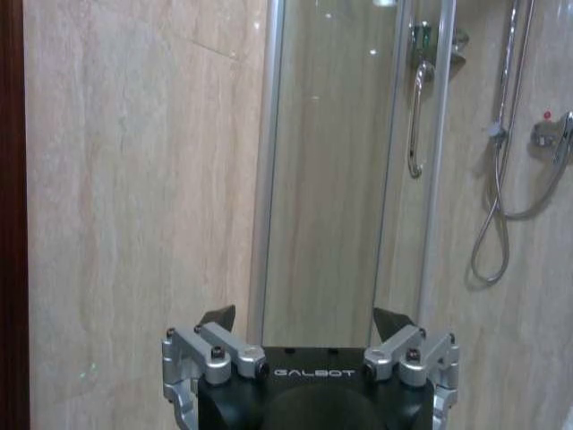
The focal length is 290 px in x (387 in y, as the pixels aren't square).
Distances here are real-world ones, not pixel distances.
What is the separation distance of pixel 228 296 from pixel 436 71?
2.127 feet

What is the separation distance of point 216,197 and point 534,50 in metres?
1.196

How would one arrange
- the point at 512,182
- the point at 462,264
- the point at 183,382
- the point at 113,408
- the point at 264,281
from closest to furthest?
the point at 183,382, the point at 113,408, the point at 264,281, the point at 512,182, the point at 462,264

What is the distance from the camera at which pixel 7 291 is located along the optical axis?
503mm

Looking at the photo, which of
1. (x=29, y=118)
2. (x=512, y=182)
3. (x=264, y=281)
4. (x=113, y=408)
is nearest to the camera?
(x=29, y=118)

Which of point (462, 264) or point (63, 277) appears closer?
point (63, 277)

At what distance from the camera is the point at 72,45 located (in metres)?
0.541

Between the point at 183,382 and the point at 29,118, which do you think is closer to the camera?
the point at 183,382

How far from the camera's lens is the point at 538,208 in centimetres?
101.9

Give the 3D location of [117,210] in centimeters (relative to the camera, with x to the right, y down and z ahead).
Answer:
(-37.0, -1.4, 62.0)

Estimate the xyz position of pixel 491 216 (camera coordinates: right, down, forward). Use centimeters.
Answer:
(77.2, -0.7, 111.2)

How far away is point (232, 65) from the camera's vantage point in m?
0.757

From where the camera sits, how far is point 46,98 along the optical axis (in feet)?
1.721

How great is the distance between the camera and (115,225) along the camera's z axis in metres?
0.622

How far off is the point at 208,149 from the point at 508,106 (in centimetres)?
111.2

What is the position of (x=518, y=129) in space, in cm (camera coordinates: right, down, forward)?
(84.5, -24.8, 107.3)

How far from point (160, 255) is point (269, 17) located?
21.77 inches

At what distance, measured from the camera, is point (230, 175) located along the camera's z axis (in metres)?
0.789

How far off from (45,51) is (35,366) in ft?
1.453

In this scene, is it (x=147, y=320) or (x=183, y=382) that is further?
(x=147, y=320)

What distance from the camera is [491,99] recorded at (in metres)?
1.139

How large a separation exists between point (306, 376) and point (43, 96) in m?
0.640

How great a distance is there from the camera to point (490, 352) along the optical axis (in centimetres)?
109.0
